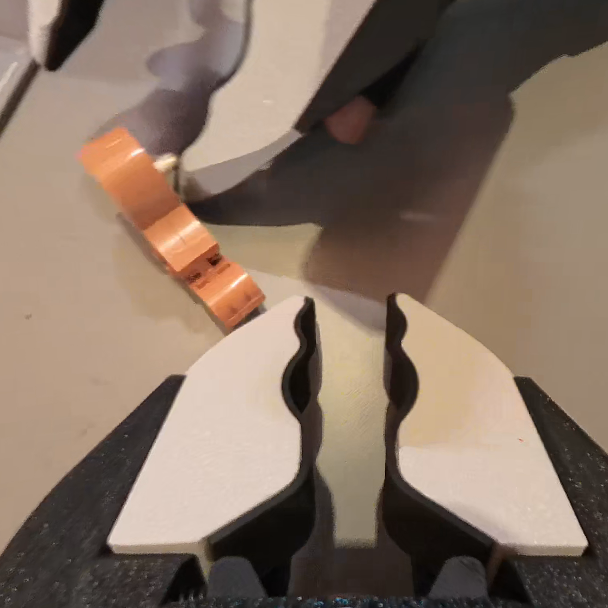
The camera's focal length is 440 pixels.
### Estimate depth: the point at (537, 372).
14.4 cm.

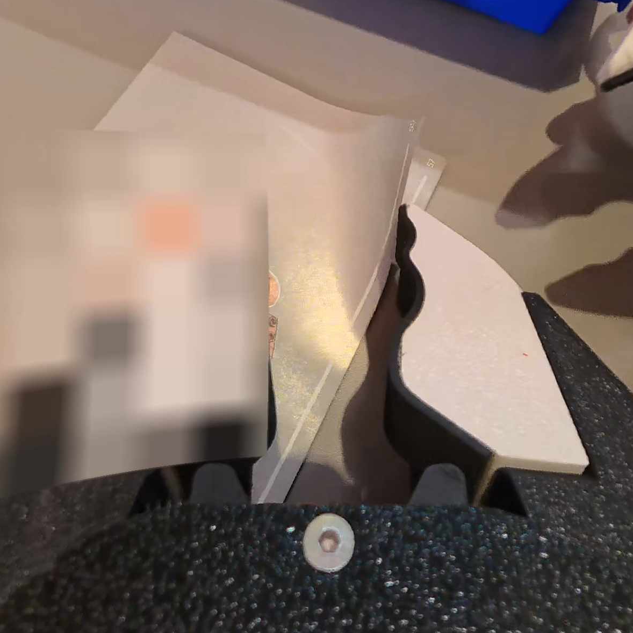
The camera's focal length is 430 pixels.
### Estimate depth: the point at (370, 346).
15.3 cm.

